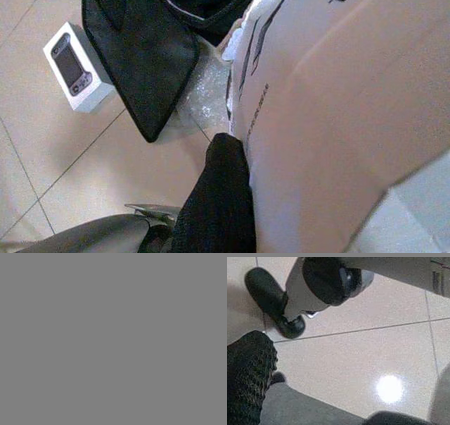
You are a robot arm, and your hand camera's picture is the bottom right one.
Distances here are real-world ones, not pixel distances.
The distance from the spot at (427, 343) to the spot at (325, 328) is 0.329 meters.
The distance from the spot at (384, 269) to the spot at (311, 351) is 0.428 meters.
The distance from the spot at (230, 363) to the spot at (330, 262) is 0.269 meters.
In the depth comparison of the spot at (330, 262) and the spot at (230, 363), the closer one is the spot at (230, 363).
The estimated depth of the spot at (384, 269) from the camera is 0.281 meters.
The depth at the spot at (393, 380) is 0.793 meters.
